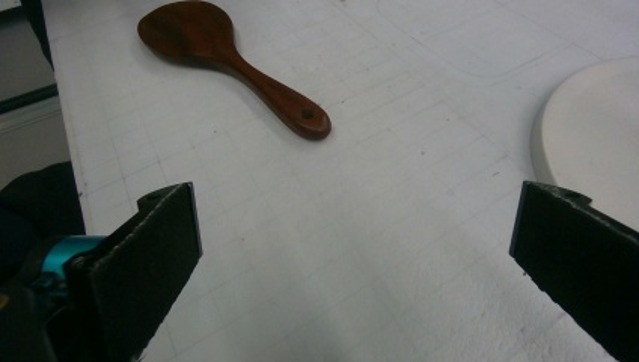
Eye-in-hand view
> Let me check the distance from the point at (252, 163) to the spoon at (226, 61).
~9.4 centimeters.
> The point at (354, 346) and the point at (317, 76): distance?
~18.9 centimeters.
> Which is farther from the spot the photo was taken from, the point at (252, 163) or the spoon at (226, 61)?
The spoon at (226, 61).
